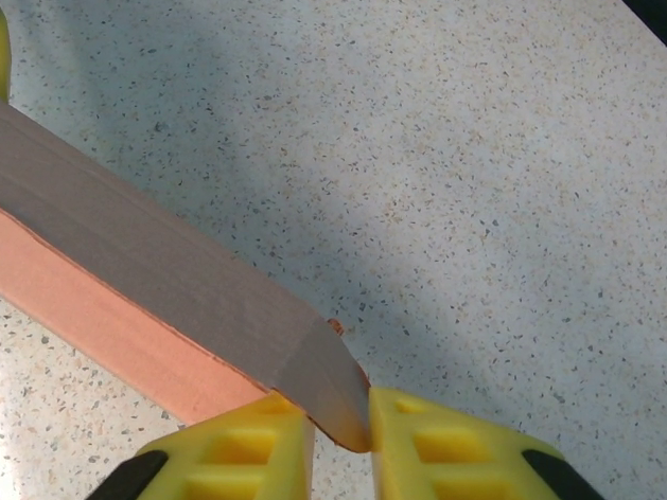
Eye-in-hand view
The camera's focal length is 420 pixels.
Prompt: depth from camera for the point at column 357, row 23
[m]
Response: 0.319 metres

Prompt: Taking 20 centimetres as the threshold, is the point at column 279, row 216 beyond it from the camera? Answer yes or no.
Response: yes

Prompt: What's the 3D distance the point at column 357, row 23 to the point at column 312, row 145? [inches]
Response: 4.8 inches

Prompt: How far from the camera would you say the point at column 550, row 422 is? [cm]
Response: 22.2 centimetres

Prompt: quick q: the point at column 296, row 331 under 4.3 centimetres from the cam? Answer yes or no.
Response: no

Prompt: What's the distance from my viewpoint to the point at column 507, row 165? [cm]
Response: 28.5 centimetres

